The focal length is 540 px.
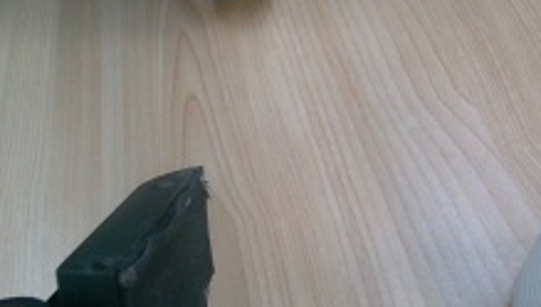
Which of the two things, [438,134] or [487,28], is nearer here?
[438,134]

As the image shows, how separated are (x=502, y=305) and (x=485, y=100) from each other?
0.102 meters

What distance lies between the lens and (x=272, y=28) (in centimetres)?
30.3

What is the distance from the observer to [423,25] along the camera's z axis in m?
0.283

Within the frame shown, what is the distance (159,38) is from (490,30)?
0.182 meters

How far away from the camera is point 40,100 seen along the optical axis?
30.1 cm

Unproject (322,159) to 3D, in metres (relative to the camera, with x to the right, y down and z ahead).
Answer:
(0.024, 0.003, 0.244)

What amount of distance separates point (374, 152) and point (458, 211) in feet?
0.154

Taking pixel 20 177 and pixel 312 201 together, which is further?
pixel 20 177

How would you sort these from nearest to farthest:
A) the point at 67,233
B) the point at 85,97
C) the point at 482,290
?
the point at 482,290
the point at 67,233
the point at 85,97

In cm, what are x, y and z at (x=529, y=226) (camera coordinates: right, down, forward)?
(10.5, 2.9, 20.5)

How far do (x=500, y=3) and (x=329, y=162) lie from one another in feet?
0.451

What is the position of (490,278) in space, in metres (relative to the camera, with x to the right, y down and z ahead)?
(0.084, 0.048, 0.195)

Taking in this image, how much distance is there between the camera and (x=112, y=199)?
253mm

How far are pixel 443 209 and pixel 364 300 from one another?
5.2 cm

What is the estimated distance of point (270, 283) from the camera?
0.213 m

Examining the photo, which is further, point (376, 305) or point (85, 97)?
point (85, 97)

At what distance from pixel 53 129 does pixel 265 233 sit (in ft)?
0.425

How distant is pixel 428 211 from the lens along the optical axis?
218mm

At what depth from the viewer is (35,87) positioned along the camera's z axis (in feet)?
1.012

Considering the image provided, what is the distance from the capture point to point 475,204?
0.215 meters

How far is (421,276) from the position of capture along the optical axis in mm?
202

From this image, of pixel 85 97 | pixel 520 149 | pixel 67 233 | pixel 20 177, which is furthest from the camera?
pixel 85 97
